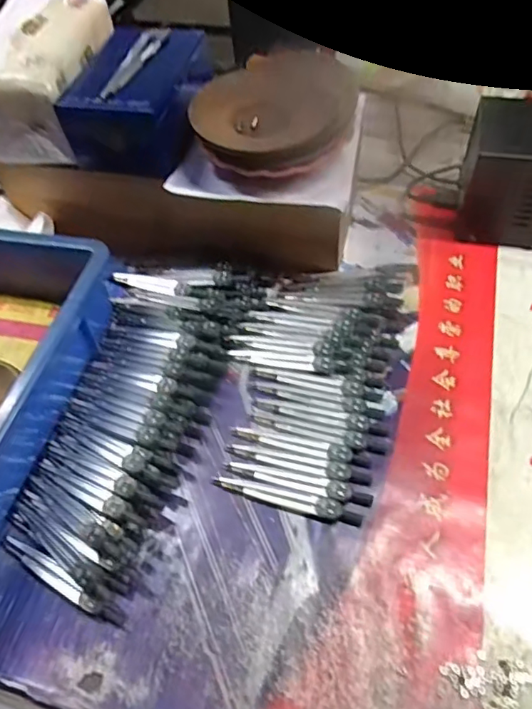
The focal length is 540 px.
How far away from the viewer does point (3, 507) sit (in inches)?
15.71

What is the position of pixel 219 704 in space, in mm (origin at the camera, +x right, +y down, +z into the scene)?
(-28, 212, 324)

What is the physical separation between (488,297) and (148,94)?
0.34 metres

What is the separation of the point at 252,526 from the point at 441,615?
13.7 cm

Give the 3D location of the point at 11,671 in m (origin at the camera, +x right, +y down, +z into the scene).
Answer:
(-0.161, 0.201, 0.339)

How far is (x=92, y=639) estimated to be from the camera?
34.9 cm

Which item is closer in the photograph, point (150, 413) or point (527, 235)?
point (150, 413)

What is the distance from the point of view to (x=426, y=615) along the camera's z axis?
1.133 ft

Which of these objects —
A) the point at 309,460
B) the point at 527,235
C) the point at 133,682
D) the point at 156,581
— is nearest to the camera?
the point at 133,682

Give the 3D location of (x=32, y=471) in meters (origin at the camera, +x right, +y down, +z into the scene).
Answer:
(-0.182, 0.091, 0.417)

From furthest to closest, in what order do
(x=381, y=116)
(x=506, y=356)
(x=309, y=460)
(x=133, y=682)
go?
(x=381, y=116), (x=506, y=356), (x=309, y=460), (x=133, y=682)

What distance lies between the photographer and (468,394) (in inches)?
17.26

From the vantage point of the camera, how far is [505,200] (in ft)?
1.59

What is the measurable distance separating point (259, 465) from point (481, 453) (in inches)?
6.63

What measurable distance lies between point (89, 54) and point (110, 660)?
48.5 centimetres

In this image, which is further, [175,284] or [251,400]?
[175,284]

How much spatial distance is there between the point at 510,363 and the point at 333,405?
6.07 inches

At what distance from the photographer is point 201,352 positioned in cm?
45.5

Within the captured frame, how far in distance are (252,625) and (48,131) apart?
0.42 metres

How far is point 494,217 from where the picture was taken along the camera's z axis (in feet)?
1.64

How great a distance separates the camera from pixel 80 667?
33.9 cm

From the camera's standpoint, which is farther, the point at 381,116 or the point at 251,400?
the point at 381,116

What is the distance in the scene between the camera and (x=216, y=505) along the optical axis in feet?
1.31
